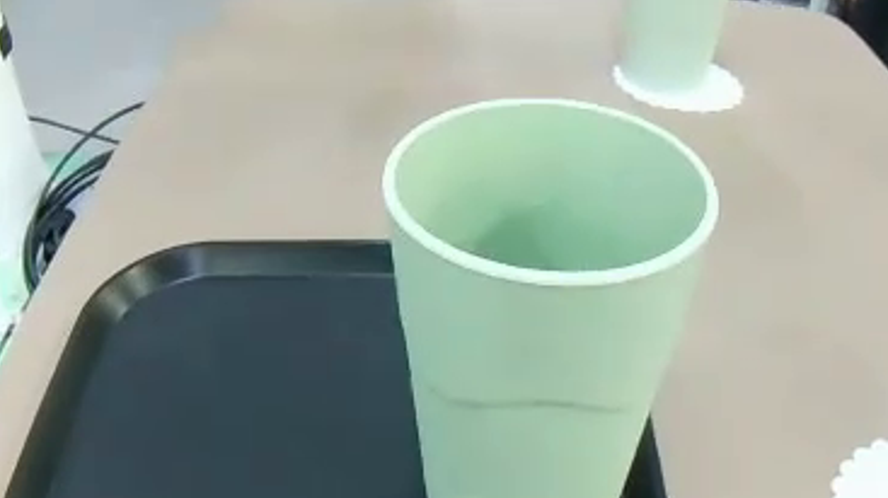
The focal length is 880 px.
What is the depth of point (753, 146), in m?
0.551
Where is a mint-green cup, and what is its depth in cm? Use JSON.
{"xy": [555, 221], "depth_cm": 27.4}
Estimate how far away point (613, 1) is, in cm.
72.6
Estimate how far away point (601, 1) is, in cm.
72.6
